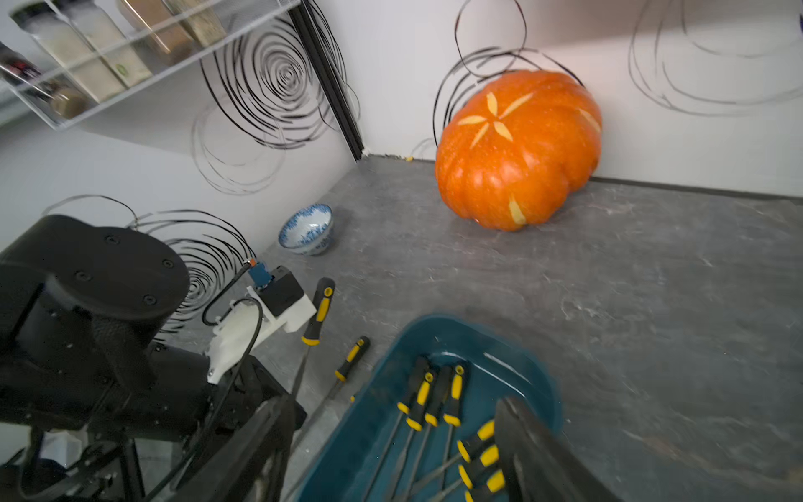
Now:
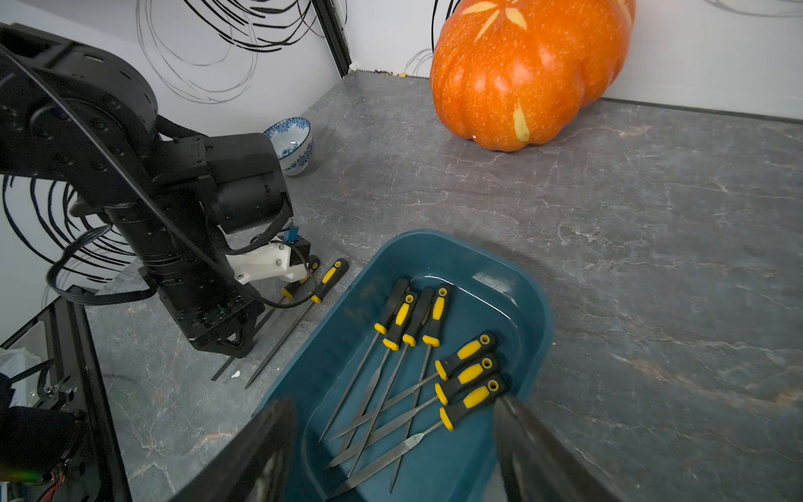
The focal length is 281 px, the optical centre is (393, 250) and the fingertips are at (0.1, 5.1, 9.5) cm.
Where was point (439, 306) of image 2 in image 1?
[457, 384]
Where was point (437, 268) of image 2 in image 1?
[453, 346]
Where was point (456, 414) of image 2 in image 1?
[481, 498]
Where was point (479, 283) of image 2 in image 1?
[492, 360]
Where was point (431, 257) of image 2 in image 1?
[446, 336]
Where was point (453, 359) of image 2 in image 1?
[475, 439]
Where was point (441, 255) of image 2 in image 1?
[455, 334]
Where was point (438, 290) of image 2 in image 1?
[455, 367]
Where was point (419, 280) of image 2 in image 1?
[437, 357]
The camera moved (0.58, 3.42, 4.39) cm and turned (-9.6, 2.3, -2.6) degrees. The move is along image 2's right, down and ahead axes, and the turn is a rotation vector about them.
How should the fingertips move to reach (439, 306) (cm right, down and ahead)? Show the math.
In image 1: (457, 384)
Lens distortion: small, but non-square pixels can throw off triangulation
Depth by eye ~ 28.6 cm
Right of the camera ~ 4.7 cm
Down from the camera ~ 5.4 cm
Offset = (right, down, depth) - fingertips = (4.7, 5.4, 28.6) - (0.1, 5.1, 9.5) = (4.6, 0.3, 19.1) cm
Would the fingertips close on that exact spot? no
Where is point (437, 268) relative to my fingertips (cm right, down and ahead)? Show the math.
In image 1: (453, 346)
Lens distortion: small, but non-square pixels can throw off triangulation
Depth by eye ~ 30.8 cm
Right of the camera = (x - centre x) * depth / focal length = (437 - 393) * 30.8 / 281 = 4.8 cm
Down from the camera = (y - centre y) * depth / focal length = (268 - 250) * 30.8 / 281 = 2.0 cm
Offset = (right, down, depth) - fingertips = (4.8, 2.0, 30.8) - (0.1, 5.1, 9.5) = (4.7, -3.1, 21.3) cm
Would the fingertips close on that exact spot? no
